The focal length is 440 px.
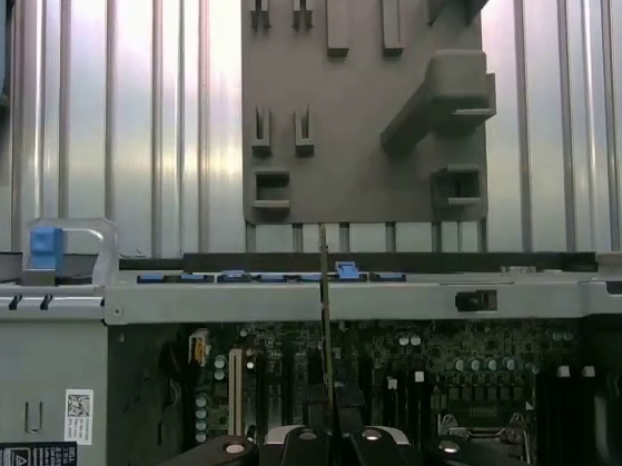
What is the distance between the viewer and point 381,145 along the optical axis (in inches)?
14.71

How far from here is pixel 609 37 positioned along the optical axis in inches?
15.58

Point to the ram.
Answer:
[325,298]

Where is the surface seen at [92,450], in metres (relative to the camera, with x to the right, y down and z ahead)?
(-0.101, 0.101, 0.200)

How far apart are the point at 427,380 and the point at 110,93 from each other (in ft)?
1.166

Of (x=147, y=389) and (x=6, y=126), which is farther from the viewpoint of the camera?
(x=6, y=126)

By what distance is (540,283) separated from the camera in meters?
0.209

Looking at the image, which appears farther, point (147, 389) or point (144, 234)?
point (144, 234)

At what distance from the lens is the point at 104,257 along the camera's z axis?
22.8cm

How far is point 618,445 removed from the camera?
338 millimetres

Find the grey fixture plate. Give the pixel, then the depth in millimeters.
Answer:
(359, 97), 375 millimeters

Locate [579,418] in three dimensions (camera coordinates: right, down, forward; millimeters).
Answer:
(216, 150, 355)

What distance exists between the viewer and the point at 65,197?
1.204 feet

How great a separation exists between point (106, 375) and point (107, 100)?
0.260 m

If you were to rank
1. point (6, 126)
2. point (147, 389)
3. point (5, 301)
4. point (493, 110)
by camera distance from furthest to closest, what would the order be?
1. point (6, 126)
2. point (493, 110)
3. point (147, 389)
4. point (5, 301)

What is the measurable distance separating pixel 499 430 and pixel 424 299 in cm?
21.4

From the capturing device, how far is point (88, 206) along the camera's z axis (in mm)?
367

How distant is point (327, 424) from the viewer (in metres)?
0.138
